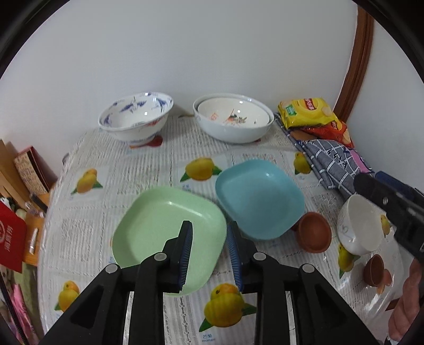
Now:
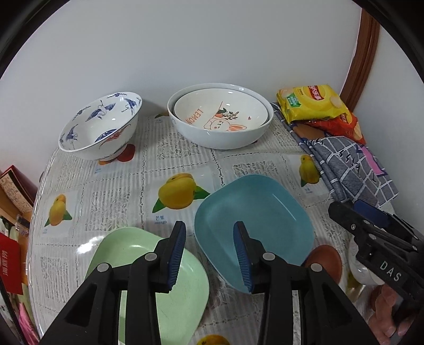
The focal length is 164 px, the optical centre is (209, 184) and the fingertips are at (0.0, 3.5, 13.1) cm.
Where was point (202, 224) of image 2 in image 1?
[220, 190]
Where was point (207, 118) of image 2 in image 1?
[222, 121]
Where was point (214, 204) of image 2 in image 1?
[228, 178]
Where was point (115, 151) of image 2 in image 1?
[147, 138]
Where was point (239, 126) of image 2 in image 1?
[247, 127]
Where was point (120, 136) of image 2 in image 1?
[156, 124]
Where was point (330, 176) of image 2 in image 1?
[318, 167]
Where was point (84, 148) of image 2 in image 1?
[124, 129]
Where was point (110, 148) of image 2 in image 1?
[145, 134]
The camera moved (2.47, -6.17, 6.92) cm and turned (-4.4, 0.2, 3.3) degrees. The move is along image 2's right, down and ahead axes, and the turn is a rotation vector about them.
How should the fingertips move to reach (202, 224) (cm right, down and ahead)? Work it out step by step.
Same point in image 1: (220, 190)
Lens distortion: small
With the camera's turn undone = (220, 190) rotated by (4.4, -0.2, -3.3) degrees = (219, 177)
Parallax in y = 177 - 224 = -47 px
Pixels from centre = 177 - 184 = -7 px
Depth = (focal length * move down - pixels from centre * move ahead) / parallax = (164 * (-6.17) - (-7) * 6.92) / (-47) = (-1011.88 - (-48.44)) / (-47) = -963.44 / (-47) = 20.5 cm
Right of the camera = (x - centre x) * depth / focal length = (202 - 209) * 20.5 / 164 = -0.9 cm
Down from the camera = (y - centre y) * depth / focal length = (224 - 184) * 20.5 / 164 = 5.0 cm
Offset = (right, down, depth) - fingertips = (-0.9, 5.0, 20.5) - (0.0, 3.5, 13.1) = (-0.9, 1.5, 7.4) cm
Is that point where the fingertips would close? no
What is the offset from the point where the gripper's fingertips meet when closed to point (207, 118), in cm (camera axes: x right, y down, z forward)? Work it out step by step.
Same point in image 1: (222, 121)
Lens distortion: too large to triangulate
Estimated depth ~ 32.5 cm
Right of the camera ~ -0.3 cm
Down from the camera ~ -13.9 cm
Offset = (right, down, depth) - fingertips = (-0.3, -13.9, 32.5) - (0.0, 3.5, 13.1) = (-0.3, -17.4, 19.4) cm
Is that point where the fingertips would close? no
